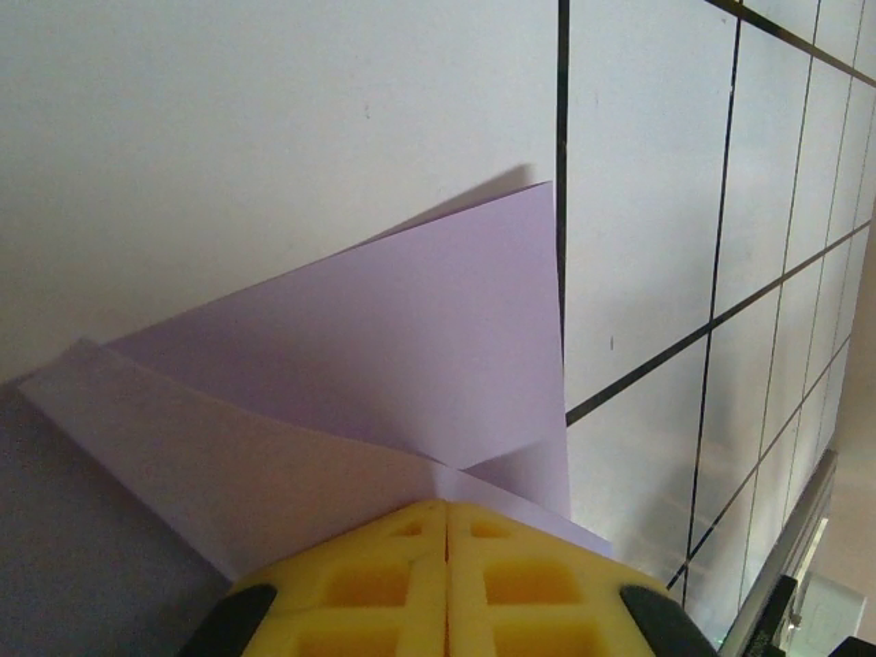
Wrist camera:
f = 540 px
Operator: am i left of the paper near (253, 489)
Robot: no
